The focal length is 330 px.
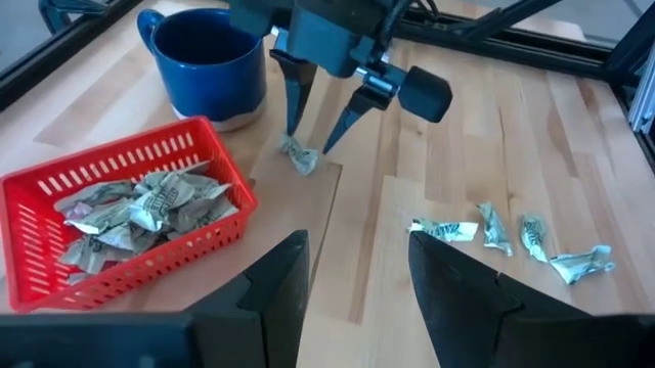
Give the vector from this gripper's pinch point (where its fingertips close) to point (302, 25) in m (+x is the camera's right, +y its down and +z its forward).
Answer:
(-0.027, -0.118, 0.091)

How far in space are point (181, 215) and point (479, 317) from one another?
24.5 centimetres

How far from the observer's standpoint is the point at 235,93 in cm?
32.2

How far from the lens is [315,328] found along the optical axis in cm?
25.0

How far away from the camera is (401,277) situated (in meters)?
0.281

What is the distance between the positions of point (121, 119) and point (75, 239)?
147 millimetres

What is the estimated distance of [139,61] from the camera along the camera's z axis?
0.414 meters

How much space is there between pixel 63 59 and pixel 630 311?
0.646m

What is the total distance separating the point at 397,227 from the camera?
0.310 m

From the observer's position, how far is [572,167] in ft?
1.255

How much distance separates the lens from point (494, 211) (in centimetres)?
32.1

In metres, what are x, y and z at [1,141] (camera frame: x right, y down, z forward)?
(-0.322, -0.045, 0.321)

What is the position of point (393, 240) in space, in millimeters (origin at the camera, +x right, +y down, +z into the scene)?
(57, 49, 301)

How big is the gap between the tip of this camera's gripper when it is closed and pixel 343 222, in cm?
19.8

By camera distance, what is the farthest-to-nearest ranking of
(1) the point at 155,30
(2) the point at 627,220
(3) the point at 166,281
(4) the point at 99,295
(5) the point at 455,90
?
(5) the point at 455,90 > (2) the point at 627,220 > (1) the point at 155,30 > (3) the point at 166,281 > (4) the point at 99,295

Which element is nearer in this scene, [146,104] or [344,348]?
[344,348]

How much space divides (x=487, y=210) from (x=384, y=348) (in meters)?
0.167

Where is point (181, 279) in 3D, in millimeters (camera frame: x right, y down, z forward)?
(-118, 73, 261)

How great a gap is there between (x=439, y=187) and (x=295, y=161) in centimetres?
15.1

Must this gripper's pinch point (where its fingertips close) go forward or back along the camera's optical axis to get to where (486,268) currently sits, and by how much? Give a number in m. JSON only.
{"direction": "back", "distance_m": 0.032}

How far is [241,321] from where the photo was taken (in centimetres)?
4.8

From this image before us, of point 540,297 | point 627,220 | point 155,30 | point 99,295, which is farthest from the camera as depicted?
point 627,220

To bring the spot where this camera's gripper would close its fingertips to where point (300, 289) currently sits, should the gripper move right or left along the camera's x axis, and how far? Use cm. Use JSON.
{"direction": "left", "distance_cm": 1.8}

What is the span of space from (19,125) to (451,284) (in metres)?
0.441

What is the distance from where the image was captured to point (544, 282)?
29.1 cm

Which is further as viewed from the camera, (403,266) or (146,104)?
(146,104)

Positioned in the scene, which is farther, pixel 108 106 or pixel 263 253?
pixel 108 106
